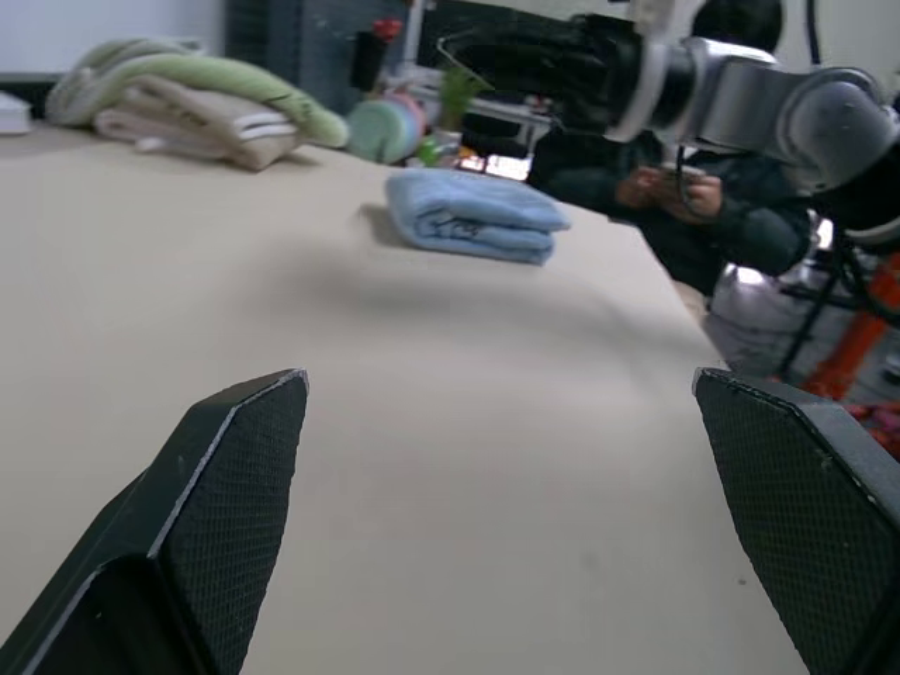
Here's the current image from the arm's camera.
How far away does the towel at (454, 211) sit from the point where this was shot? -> 46.4 centimetres
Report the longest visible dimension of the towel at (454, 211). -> 15.6 centimetres
